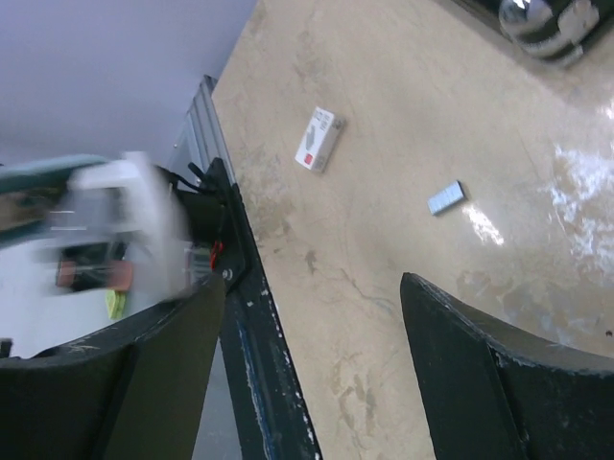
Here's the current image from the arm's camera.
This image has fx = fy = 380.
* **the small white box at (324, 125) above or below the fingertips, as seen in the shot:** Above
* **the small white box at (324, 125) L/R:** Right
